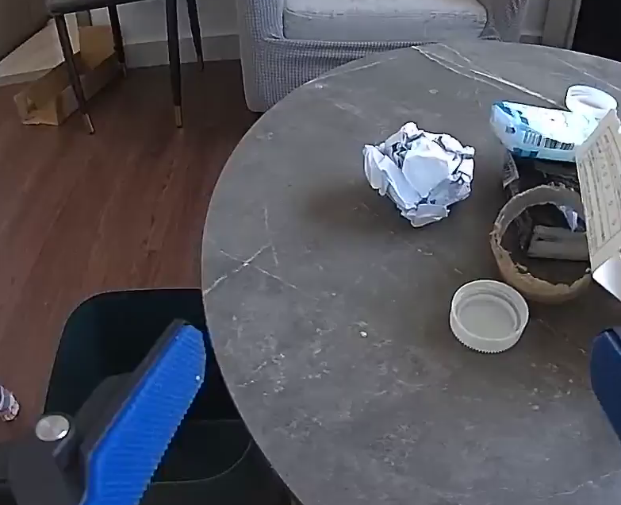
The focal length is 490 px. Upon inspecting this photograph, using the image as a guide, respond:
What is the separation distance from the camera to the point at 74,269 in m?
0.944

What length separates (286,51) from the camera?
101.7 centimetres

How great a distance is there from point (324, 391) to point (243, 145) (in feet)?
0.555

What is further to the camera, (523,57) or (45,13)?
(45,13)

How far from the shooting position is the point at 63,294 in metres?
0.895

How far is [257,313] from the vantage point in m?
0.198

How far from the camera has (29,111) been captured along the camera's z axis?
1.436m

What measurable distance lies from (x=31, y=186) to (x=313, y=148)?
116.9 cm

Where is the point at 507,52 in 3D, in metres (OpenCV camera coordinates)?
(0.176, -0.181, 0.391)

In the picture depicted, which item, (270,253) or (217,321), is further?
(270,253)

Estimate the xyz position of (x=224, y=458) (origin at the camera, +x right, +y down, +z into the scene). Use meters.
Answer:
(-0.131, 0.295, 0.652)

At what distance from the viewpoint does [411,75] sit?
1.160ft

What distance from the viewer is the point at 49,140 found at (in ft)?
4.353

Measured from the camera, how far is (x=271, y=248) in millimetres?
226

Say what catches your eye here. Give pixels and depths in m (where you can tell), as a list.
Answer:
- dark bin (212, 478)
- crumpled paper (418, 173): 0.214 m
- white lid (489, 316): 0.187 m

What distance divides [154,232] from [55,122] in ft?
2.367

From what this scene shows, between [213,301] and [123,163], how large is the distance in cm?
113.5

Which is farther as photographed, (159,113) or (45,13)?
(45,13)
